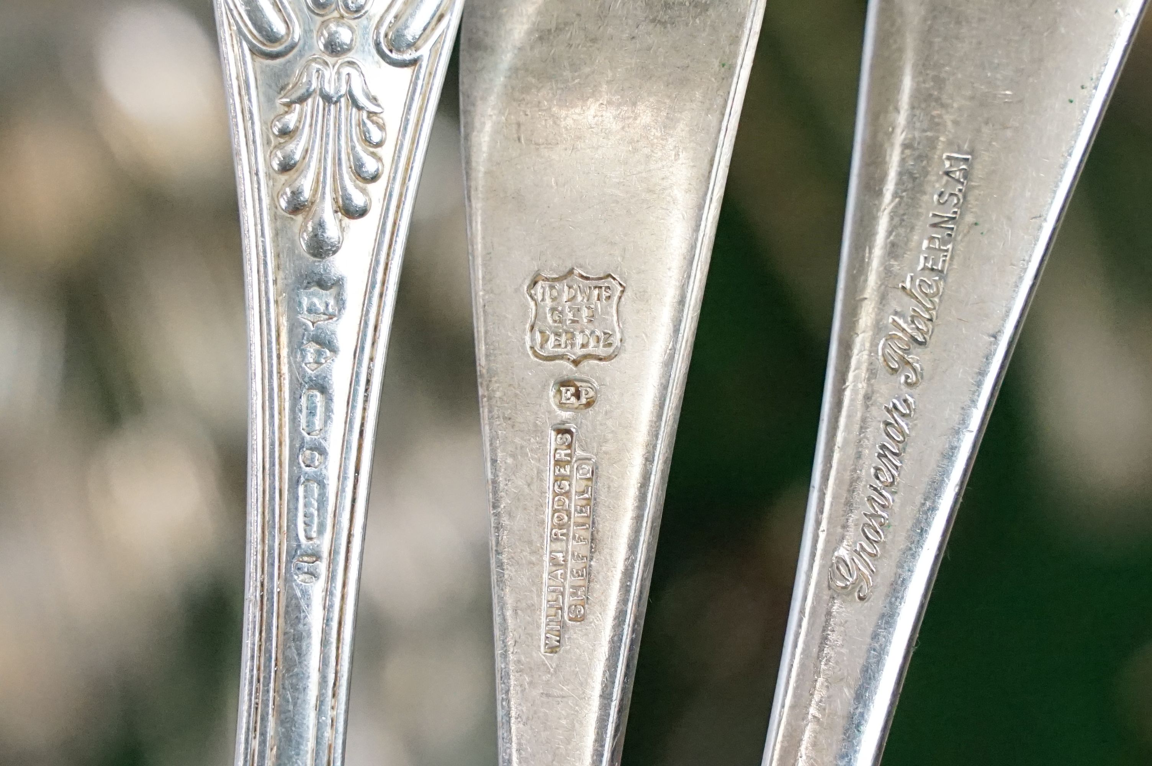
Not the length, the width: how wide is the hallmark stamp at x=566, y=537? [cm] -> Close to 0.2 centimeters.
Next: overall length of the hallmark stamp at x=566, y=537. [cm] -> About 1.2 centimeters.
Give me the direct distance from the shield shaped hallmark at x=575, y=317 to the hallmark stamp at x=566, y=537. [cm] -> Looks like 1.2 centimeters.
